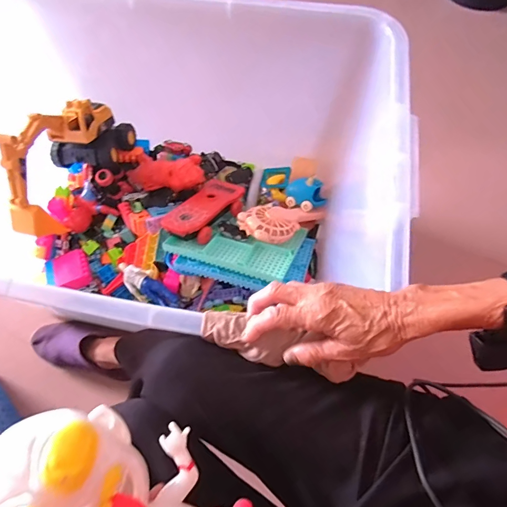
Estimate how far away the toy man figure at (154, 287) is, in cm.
74.7
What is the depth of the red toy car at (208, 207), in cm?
78.9
